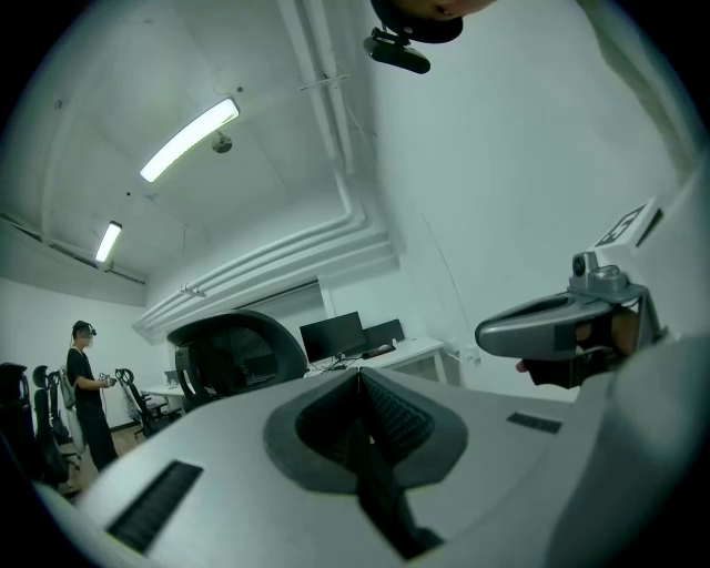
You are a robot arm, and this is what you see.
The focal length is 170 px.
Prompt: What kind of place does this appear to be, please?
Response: An indoor office or workroom.

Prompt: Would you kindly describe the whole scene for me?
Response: This is a wide, fisheye view of a white-walled room with lights and pipes overhead. Part of a gripper device fills the foreground, and another grey device is held in a hand on the right. Further back there are computer monitors on a white desk, several dark chairs, and a person in dark clothes and a cap standing on the left.

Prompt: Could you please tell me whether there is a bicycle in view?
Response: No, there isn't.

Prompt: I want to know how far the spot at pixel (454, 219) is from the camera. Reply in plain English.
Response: I'd estimate 0.87 m.

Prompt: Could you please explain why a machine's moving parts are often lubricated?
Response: Lubrication reduces friction and wear between the parts as they move.

